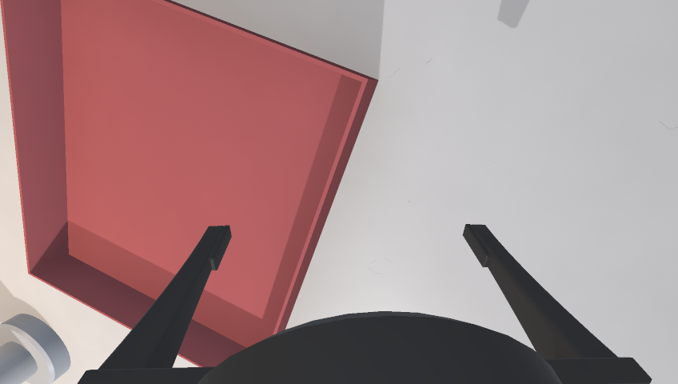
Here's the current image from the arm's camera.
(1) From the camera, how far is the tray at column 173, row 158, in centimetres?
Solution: 22.6 cm
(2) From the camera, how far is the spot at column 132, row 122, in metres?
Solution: 0.225 m
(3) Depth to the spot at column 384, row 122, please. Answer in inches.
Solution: 7.1 in
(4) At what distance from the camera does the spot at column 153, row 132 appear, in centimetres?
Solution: 22.3 cm
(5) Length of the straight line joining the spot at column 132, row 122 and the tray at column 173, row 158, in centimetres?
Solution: 4.0 cm
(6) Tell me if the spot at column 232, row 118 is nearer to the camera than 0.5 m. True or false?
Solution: true
